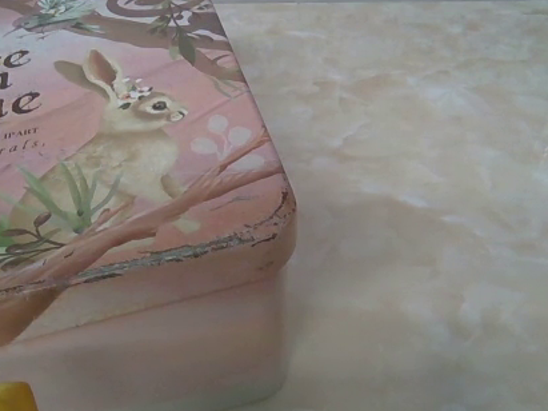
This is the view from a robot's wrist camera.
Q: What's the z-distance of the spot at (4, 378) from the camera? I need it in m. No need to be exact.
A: 0.13
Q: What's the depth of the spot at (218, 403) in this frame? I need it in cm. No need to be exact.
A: 17
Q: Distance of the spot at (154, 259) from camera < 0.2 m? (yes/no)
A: Yes.
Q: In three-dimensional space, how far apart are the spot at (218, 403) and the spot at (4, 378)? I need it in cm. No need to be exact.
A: 7
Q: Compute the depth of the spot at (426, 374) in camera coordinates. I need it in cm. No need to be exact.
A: 19
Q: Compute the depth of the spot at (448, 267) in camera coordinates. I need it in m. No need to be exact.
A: 0.22
